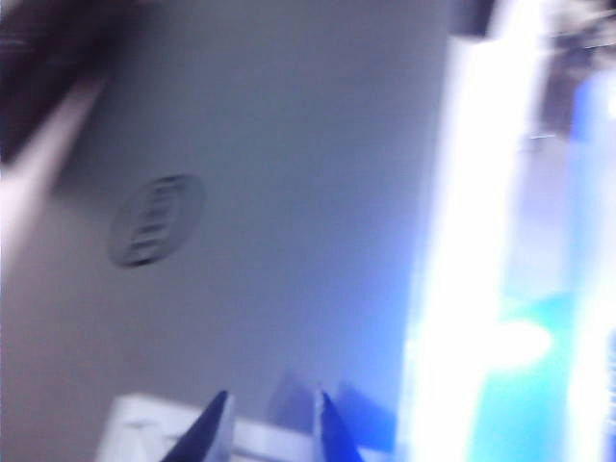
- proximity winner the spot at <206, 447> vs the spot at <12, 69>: the spot at <206, 447>
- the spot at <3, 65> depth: 24 centimetres
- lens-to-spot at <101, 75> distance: 26 centimetres
